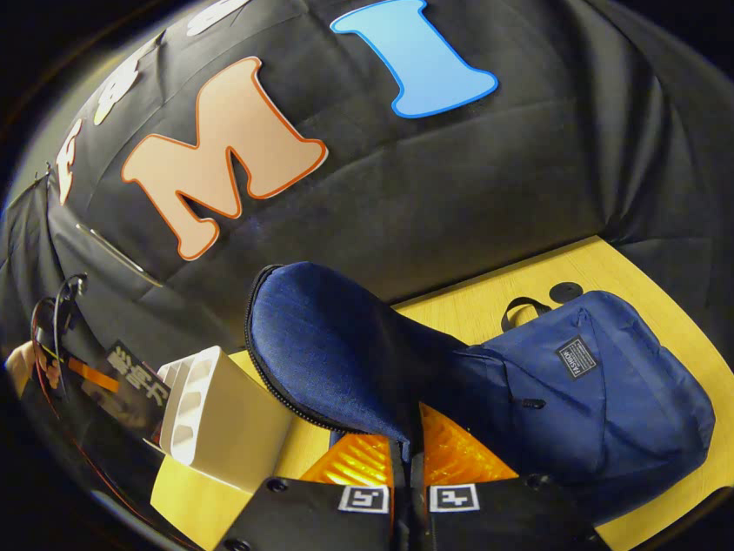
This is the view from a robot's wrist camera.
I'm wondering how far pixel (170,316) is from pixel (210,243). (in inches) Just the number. 12.7
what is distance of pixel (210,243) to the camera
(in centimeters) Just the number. 44.1
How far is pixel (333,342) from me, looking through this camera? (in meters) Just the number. 0.116
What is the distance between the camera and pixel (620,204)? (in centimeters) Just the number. 30.6
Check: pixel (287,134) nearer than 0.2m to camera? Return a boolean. False
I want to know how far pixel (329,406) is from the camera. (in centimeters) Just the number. 10.0
